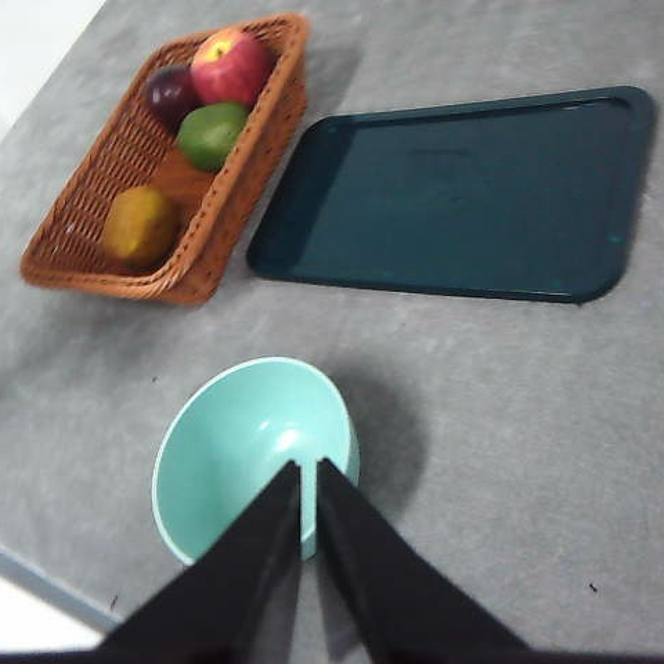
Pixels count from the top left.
If the green fruit near <209, 130> must leave the photo by the nearest side, which way does it travel, right or left?

left

For the quickest grab of the green fruit near <209, 130>, should the gripper parked at the left or right edge of the picture be used?

left

